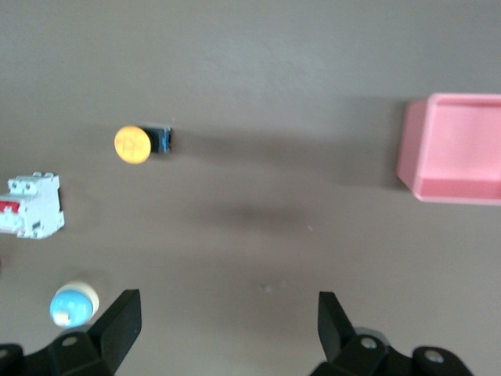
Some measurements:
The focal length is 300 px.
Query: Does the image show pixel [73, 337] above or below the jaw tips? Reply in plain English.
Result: Pixel [73, 337] appears below the jaw tips in the image.
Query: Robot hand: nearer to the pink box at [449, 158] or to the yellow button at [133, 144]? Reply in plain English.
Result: Of the pink box at [449, 158] and the yellow button at [133, 144], the one closer to the gripper's fingertips is the yellow button.
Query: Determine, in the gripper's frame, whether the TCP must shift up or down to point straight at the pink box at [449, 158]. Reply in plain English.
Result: To aim directly at the pink box at [449, 158], the end effector must shift, in its own frame, up.
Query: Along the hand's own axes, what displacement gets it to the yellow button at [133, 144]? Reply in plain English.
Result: In the end effector's own frame, reaching the yellow button at [133, 144] takes a move of 0.111 m to the left, 0.088 m up and 0.163 m forward.
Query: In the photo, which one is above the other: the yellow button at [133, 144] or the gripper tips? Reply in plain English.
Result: The yellow button at [133, 144] appears above the gripper tips in the photo.
